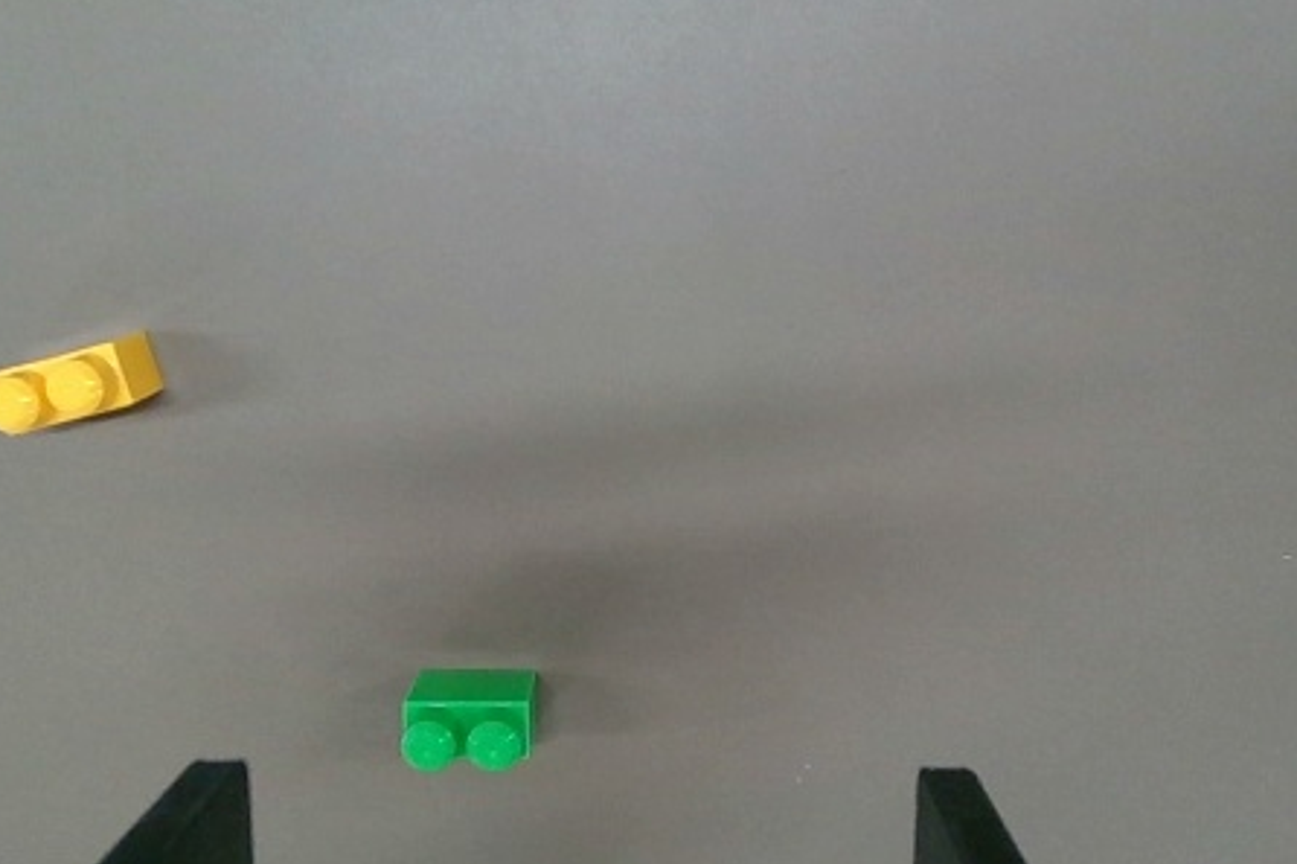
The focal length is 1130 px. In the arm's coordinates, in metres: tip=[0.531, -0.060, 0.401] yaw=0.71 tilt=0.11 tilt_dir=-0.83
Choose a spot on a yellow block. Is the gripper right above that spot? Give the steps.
Yellow block: at (85, 382)
Spot straight below the gripper: (636, 325)
Gap right in the picture ≈ -0.253 m
Gap up in the picture ≈ -0.012 m
Picture right, in the arm's axes = (cos(yaw), sin(yaw)) = (cos(0.71), sin(0.71)) = (0.758, 0.652)
Picture up, in the arm's axes = (-sin(yaw), cos(yaw)) = (-0.652, 0.758)
Move = gap right * picture right + gap up * picture up = -0.253 * (0.758, 0.652) + (-0.012) * (-0.652, 0.758) = (-0.184, -0.174) m
New position = tip + move = (0.531, -0.060) + (-0.184, -0.174) = (0.347, -0.234) m
Length of the move = sqrt((-0.184)^2 + (-0.174)^2) = 0.253 m
Lined up (within 0.02 m)? 0.253 >= 0.02, so no
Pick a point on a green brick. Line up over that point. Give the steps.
Green brick: at (460, 714)
Spot straight below the gripper: (636, 325)
Gap right in the picture ≈ -0.092 m
Gap up in the picture ≈ -0.185 m
Picture right, in the arm's axes = (cos(yaw), sin(yaw)) = (cos(0.71), sin(0.71)) = (0.758, 0.652)
Picture up, in the arm's axes = (-sin(yaw), cos(yaw)) = (-0.652, 0.758)
Move = gap right * picture right + gap up * picture up = -0.092 * (0.758, 0.652) + (-0.185) * (-0.652, 0.758) = (0.051, -0.200) m
New position = tip + move = (0.531, -0.060) + (0.051, -0.200) = (0.582, -0.260) m
Length of the move = sqrt(0.051^2 + (-0.200)^2) = 0.206 m
Lined up before the move (within 0.02 m)? 0.206 >= 0.02, so no
